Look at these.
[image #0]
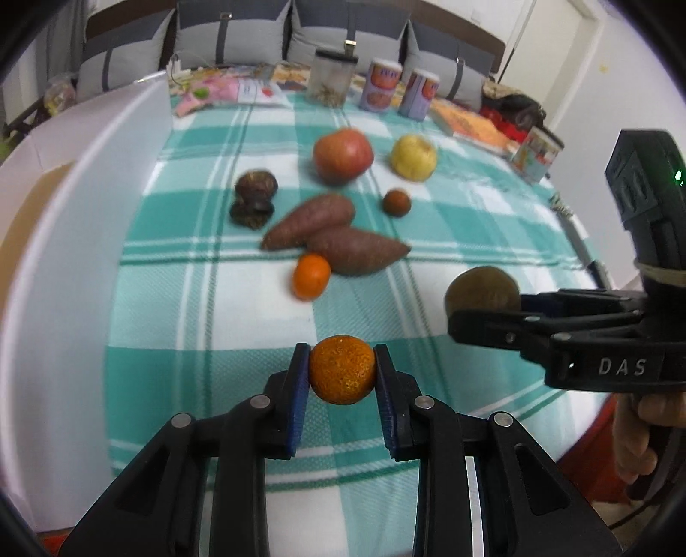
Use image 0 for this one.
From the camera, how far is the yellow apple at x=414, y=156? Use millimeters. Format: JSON {"answer_mm": 301}
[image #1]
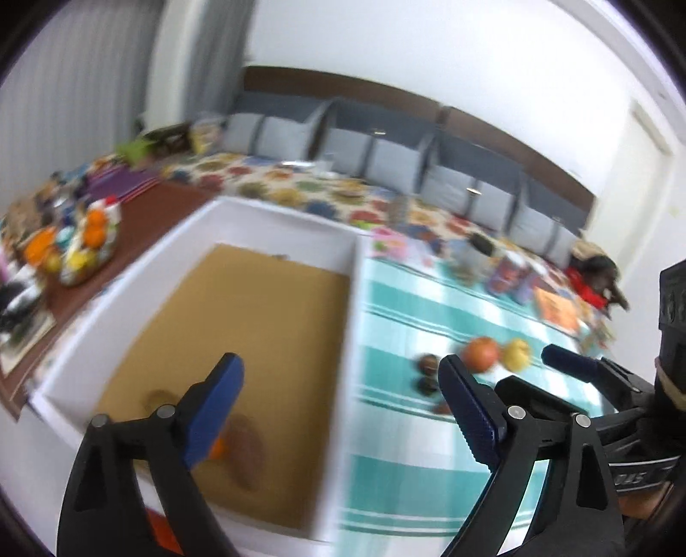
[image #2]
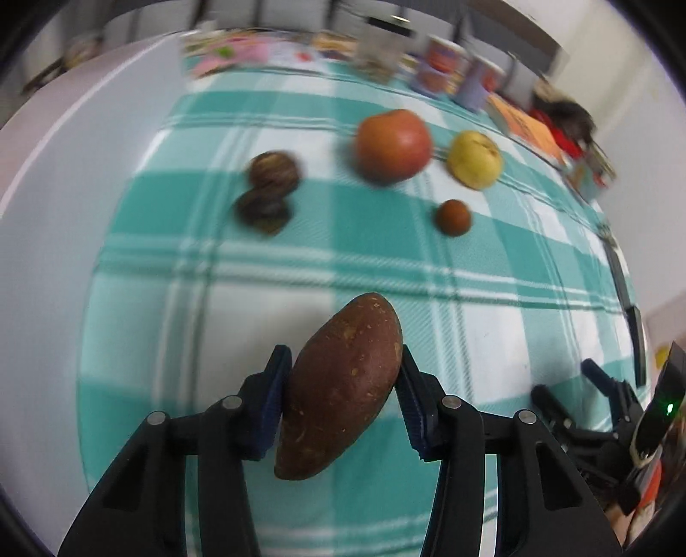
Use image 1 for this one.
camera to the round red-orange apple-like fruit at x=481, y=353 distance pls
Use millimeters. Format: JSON {"answer_mm": 376}
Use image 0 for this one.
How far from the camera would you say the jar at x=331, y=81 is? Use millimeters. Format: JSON {"answer_mm": 397}
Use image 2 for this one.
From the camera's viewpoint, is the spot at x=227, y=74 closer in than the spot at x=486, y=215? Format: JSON {"answer": false}
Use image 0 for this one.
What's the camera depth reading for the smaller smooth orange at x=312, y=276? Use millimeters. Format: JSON {"answer_mm": 185}
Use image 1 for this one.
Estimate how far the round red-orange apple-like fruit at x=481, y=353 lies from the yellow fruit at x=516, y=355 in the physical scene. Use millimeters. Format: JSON {"answer_mm": 115}
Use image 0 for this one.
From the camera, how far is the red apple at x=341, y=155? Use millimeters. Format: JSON {"answer_mm": 246}
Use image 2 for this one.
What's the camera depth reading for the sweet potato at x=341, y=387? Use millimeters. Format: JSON {"answer_mm": 78}
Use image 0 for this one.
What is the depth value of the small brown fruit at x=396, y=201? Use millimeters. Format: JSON {"answer_mm": 264}
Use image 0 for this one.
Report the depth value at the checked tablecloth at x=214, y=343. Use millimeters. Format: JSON {"answer_mm": 169}
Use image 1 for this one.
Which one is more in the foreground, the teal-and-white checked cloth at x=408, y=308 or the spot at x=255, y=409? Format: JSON {"answer": "spot at x=255, y=409"}
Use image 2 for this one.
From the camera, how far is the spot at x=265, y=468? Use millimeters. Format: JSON {"answer_mm": 112}
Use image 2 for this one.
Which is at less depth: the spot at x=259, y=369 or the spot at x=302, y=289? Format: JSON {"answer": "spot at x=259, y=369"}
